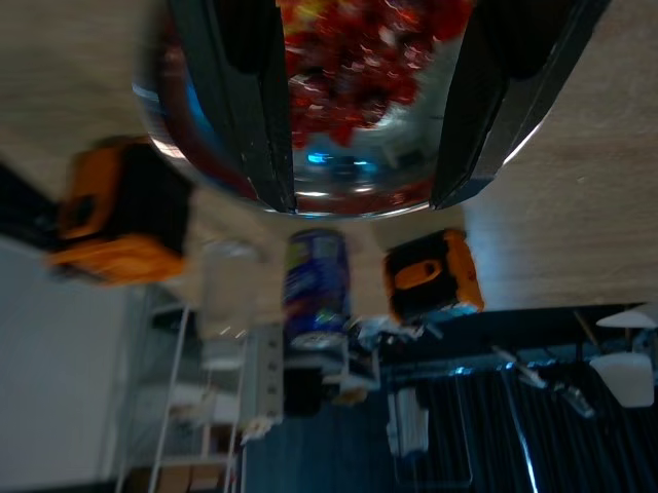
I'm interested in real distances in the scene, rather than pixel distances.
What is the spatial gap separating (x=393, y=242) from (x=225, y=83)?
0.313m

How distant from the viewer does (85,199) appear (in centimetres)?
22.6

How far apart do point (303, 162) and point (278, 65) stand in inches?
6.51

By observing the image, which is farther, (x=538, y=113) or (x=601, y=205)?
(x=601, y=205)

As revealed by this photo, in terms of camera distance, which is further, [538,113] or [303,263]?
[303,263]

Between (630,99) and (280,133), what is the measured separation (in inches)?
8.73

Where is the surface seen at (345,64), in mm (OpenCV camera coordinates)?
(8, -86, 182)

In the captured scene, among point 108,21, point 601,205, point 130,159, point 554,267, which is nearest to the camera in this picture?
point 108,21

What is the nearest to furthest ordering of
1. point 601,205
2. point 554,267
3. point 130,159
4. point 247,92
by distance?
point 247,92 < point 130,159 < point 601,205 < point 554,267

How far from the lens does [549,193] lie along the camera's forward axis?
297 mm

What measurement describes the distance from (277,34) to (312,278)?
245 mm

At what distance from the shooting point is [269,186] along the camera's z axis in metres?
0.093

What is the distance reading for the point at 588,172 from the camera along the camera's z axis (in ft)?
0.899

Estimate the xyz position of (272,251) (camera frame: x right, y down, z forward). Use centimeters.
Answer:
(-5.3, -0.4, 38.9)

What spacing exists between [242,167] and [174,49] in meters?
0.116

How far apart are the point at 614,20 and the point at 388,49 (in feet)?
0.312

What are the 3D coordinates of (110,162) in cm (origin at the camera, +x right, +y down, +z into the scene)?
(-12.5, -5.3, 23.4)

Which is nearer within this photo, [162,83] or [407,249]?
[162,83]

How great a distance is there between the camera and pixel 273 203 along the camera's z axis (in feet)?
0.334

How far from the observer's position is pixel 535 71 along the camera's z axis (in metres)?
0.064

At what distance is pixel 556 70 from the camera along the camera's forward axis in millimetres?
65

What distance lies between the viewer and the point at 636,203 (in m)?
0.312

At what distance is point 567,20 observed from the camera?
0.060 meters
